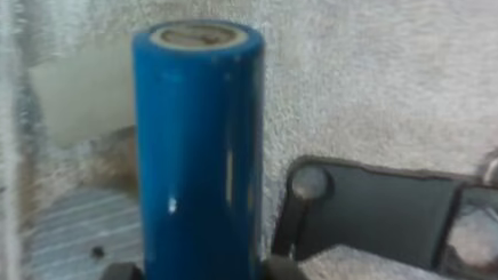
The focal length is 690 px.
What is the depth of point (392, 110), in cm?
26.1
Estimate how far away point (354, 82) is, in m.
0.262
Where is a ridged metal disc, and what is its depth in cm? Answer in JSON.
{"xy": [89, 231], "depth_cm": 25.3}
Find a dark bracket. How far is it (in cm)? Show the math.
Location: (393, 214)
Opposite edges: (398, 261), (412, 173)
Size in the image = √((412 - 398)² + (261 - 173)²) = 89 px
True size ≈ 3.2 cm
Depth = focal length · true size / size in the image = 690 · 3.2 / 89 = 24.8 cm
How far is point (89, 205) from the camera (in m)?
0.252
